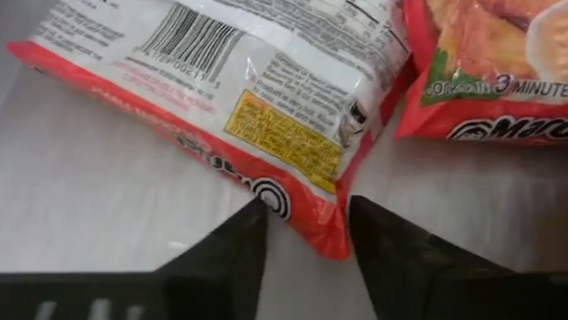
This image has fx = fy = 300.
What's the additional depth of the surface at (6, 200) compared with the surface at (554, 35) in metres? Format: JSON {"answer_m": 0.033}
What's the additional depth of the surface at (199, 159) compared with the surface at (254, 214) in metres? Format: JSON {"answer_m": 0.029}
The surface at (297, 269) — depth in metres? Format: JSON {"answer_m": 0.104}
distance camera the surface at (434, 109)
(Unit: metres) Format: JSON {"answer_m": 0.089}
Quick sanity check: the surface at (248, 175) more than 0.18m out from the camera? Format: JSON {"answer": false}
